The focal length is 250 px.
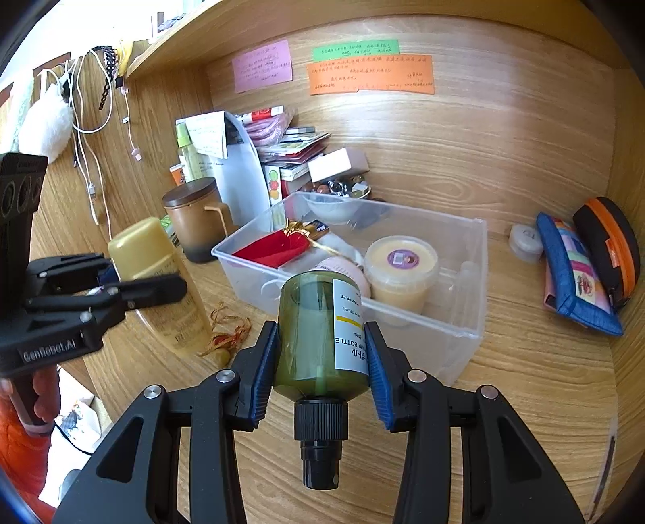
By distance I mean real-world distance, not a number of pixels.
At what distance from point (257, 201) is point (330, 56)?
280mm

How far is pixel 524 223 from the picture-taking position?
297 millimetres

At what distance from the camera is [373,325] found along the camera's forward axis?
107 mm

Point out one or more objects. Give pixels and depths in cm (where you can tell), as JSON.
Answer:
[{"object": "cream tub", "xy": [400, 270], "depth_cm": 20.1}, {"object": "green pump bottle", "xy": [318, 338], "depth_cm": 9.3}, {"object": "black-orange case", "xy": [608, 246]}, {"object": "blue pouch", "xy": [572, 274]}]

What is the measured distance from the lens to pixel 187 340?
6.25 inches

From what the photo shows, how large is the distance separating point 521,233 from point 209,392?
413mm

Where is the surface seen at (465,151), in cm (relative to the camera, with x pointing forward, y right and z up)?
(29.6, 22.0, 17.5)

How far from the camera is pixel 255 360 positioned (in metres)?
0.08

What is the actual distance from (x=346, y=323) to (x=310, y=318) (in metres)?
0.01

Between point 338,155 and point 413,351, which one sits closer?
point 413,351

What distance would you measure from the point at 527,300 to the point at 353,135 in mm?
363

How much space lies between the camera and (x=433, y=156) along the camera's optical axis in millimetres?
328

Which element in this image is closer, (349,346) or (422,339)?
(349,346)

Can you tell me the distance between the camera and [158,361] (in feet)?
0.74

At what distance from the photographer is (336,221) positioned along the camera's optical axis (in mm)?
342

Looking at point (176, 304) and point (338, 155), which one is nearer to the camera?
point (176, 304)

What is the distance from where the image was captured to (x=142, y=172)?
36.9 cm

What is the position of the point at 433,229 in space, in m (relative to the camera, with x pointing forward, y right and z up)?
(0.267, 0.134, 0.045)
